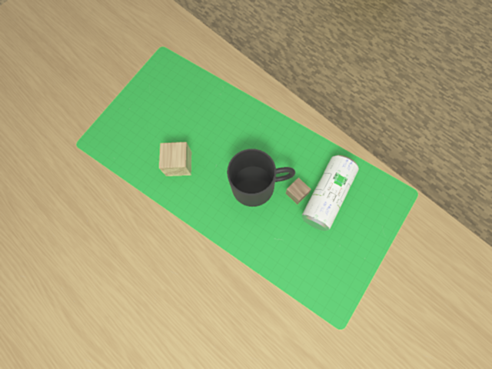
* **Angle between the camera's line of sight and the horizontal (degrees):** 73 degrees
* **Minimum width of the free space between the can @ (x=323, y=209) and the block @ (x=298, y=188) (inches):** 0.3 inches
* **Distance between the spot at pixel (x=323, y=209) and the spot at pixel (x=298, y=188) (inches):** 2.4 inches
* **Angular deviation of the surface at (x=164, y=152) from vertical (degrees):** 90 degrees
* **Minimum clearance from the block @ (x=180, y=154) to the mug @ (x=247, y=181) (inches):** 3.2 inches
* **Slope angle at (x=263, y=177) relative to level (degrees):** 0 degrees
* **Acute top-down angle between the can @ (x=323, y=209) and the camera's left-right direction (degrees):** 61 degrees
